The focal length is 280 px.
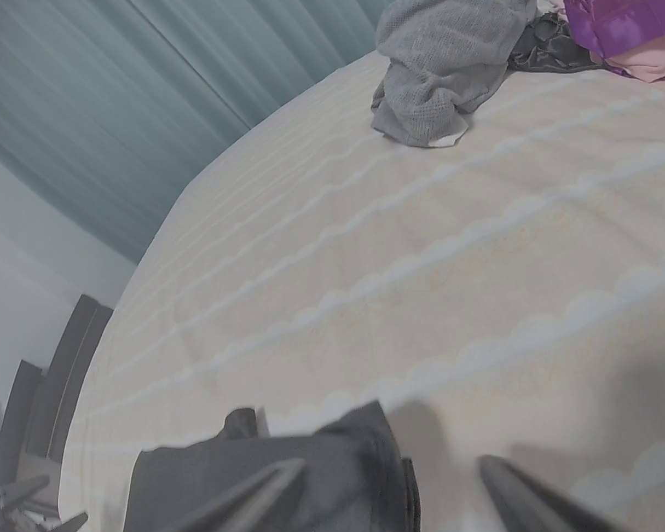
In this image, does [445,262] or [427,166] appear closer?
[445,262]

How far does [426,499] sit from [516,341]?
0.280 ft

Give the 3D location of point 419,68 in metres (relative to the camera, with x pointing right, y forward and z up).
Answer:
(0.071, 0.234, 0.186)

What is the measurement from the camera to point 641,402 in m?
0.061

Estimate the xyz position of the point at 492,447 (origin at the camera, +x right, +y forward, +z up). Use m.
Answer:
(0.066, 0.090, -0.075)

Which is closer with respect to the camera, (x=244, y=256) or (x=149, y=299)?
(x=244, y=256)

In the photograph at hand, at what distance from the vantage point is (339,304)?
0.653ft

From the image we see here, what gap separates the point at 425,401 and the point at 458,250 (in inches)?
3.67

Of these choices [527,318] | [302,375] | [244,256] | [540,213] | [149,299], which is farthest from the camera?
[149,299]

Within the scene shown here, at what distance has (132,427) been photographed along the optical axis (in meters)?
0.315

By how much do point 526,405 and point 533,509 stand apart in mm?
58

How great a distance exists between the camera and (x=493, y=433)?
94mm

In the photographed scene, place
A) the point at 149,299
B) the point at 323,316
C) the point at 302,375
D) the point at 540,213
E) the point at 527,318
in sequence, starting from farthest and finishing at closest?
the point at 149,299
the point at 323,316
the point at 302,375
the point at 540,213
the point at 527,318

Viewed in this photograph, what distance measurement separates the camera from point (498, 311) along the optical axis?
0.126 metres

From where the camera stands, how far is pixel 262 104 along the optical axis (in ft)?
4.553

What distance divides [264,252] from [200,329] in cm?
11.7

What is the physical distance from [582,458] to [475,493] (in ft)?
0.154

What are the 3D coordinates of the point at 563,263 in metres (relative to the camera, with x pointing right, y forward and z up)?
(0.118, 0.118, 0.006)

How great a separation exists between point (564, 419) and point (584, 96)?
28.2 centimetres

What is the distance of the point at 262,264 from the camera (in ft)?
1.013

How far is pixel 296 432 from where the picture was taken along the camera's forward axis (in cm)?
15.6

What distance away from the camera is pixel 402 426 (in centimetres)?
12.1

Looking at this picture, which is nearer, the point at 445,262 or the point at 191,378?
the point at 445,262
